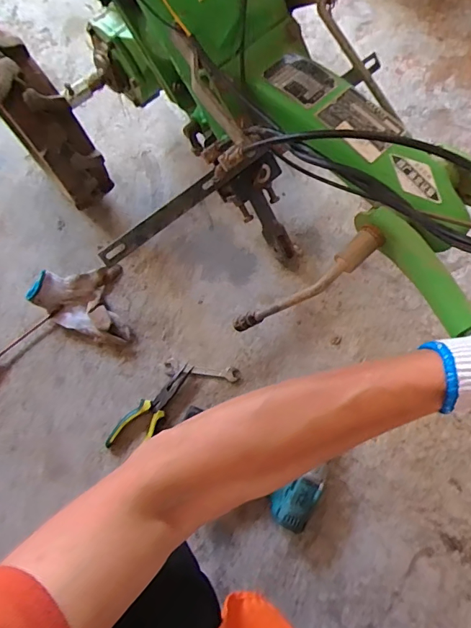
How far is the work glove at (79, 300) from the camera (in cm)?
81.0
